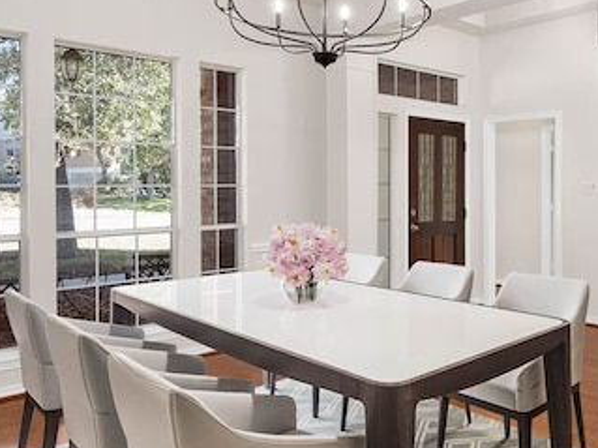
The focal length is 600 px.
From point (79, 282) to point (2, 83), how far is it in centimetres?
135

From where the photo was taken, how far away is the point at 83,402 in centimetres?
211

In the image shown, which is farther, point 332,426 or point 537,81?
point 537,81

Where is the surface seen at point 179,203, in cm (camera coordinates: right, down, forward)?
(-84, -17, 457)

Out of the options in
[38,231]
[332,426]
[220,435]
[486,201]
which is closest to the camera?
[220,435]

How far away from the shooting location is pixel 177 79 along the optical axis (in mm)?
4481

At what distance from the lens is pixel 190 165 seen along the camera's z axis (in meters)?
4.56

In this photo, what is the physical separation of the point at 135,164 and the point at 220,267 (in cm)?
103

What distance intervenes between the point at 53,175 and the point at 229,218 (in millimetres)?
1315

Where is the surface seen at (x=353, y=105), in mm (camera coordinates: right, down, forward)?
(467, -995, 4963)

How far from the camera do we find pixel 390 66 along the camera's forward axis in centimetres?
543

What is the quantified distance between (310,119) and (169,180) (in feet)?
4.26

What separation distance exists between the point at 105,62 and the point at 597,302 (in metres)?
4.48

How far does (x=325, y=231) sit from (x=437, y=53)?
144 inches

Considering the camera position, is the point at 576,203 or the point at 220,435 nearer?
the point at 220,435

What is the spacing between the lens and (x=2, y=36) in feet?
12.9

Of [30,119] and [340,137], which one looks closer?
[30,119]

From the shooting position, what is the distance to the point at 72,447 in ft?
7.80

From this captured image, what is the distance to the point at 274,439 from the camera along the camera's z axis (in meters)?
1.60

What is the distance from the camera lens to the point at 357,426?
3356 millimetres

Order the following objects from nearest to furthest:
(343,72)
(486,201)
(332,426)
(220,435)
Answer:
1. (220,435)
2. (332,426)
3. (343,72)
4. (486,201)

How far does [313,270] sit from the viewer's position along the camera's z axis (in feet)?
8.85

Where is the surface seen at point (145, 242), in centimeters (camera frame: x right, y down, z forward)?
(-106, 11, 455)
